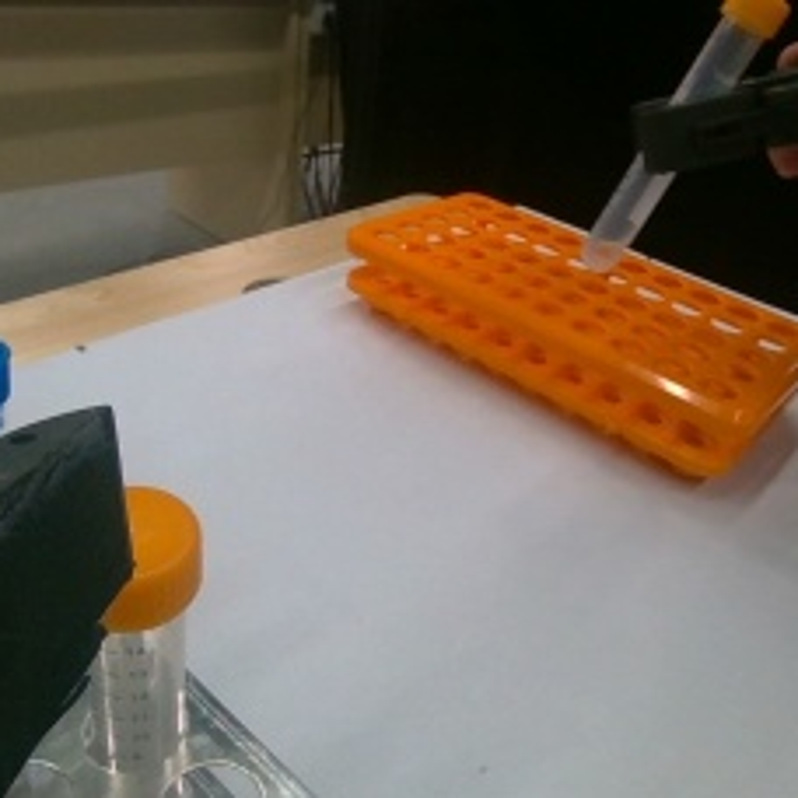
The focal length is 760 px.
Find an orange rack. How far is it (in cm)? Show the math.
Position in the image: (589, 323)
Edge pixels: (350, 232), (775, 414)
Size in the image = sqrt((775 - 350)^2 + (414 - 232)^2) = 462 px
Physical size: about 24.3 cm
Depth = focal length * physical size / size in the image = 760 * 24.3 / 462 = 40.0 cm
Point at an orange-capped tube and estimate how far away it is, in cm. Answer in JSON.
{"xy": [148, 614], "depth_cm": 10.7}
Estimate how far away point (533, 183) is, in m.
1.328
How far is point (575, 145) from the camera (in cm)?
124.2
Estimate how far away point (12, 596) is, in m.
0.066
